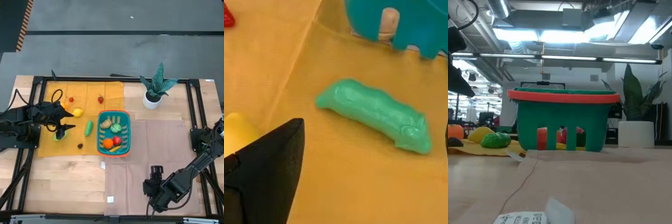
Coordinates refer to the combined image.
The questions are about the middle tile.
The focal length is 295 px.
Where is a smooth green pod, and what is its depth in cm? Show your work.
Pixel: (376, 114)
Edge pixels: (327, 87), (431, 140)
Apparent size = sqrt((431 - 327)^2 + (140 - 87)^2) = 117 px
Actual size: about 8.4 cm
Depth = focal length * actual size / apparent size = 295 * 8.4 / 117 = 21.2 cm
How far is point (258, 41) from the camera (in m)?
0.270
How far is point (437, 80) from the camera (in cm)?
25.3
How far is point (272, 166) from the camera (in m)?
0.074
